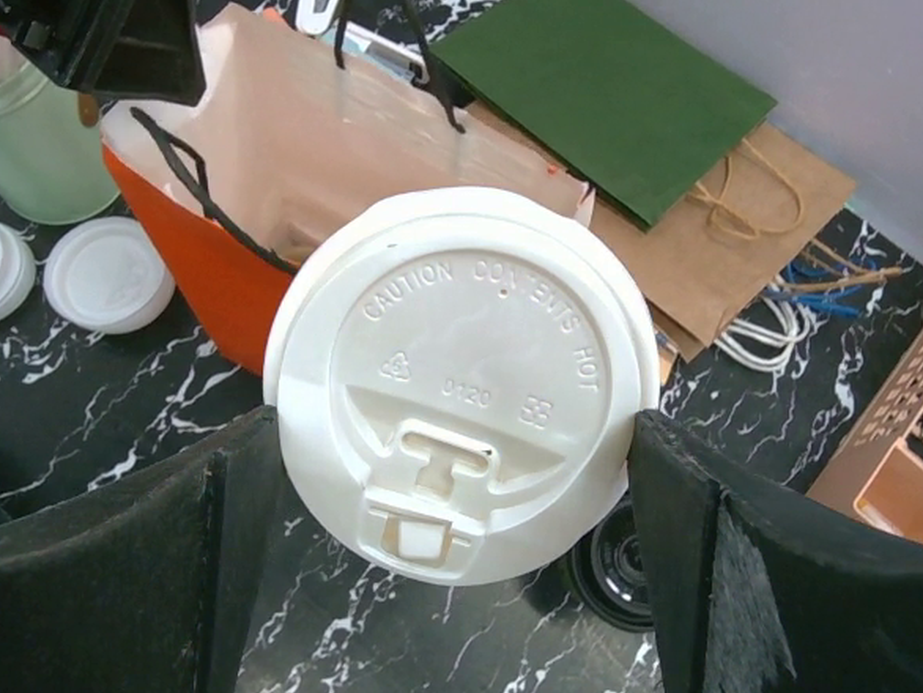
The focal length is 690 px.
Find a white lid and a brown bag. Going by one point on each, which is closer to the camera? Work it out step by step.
White lid: at (460, 374), depth ≈ 14.3 cm
Brown bag: at (720, 255), depth ≈ 58.0 cm
Comparison: 14.3 < 58.0
Closer to the camera: white lid
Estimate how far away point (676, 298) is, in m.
0.554
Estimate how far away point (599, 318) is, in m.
0.138
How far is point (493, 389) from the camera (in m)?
0.144
